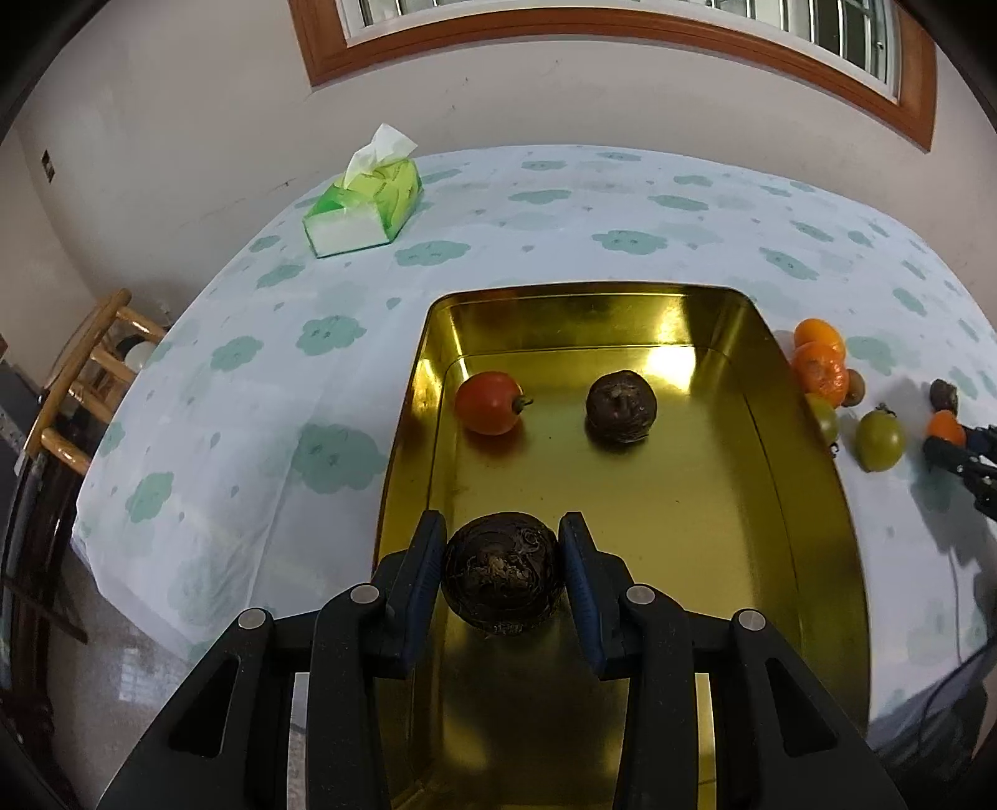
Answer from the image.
The real-world width of the red tomato at [490, 403] is close to 3.2 centimeters.
Of the green tissue box and the red tomato at [490, 403], the one nearer the lens is the red tomato.
The distance between the lens and the gold tray is 15.6 centimeters.
